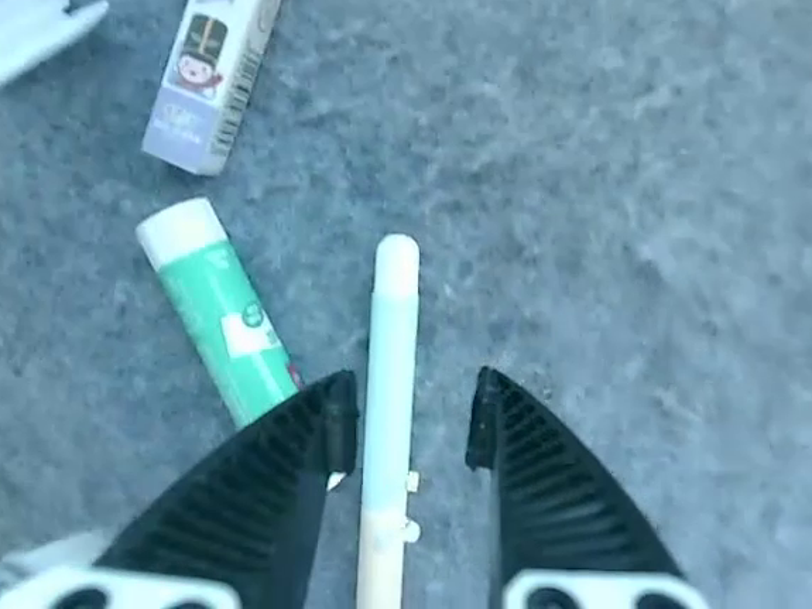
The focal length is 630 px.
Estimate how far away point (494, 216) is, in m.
0.166
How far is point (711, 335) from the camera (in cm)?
16.2
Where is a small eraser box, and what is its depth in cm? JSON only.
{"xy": [218, 50], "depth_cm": 16.2}
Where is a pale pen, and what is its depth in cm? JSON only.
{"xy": [393, 341], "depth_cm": 16.4}
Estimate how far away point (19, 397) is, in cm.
18.9
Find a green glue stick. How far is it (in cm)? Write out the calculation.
Position in the image: (223, 314)
Endpoints: (185, 327), (255, 290)
Apparent size = √((255 - 185)² + (327 - 290)²) = 79 px
True size ≈ 2.0 cm
Depth = focal length × true size / apparent size = 630 × 2.0 / 79 = 15.9 cm
